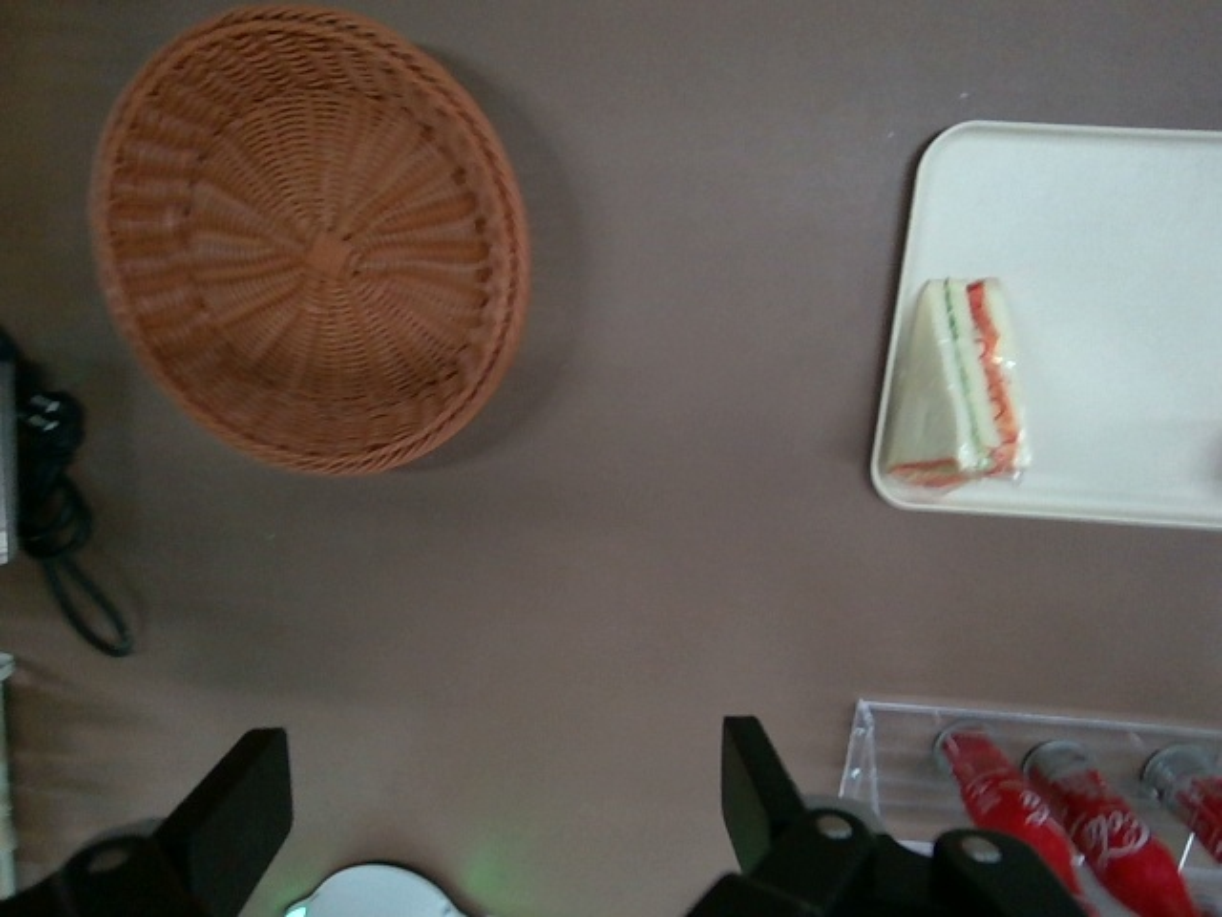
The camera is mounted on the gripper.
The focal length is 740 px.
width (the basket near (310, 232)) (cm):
28.9
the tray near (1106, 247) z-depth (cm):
49.8
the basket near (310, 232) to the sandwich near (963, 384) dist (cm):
44.9
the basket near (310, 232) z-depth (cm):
51.3
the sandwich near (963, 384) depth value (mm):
465
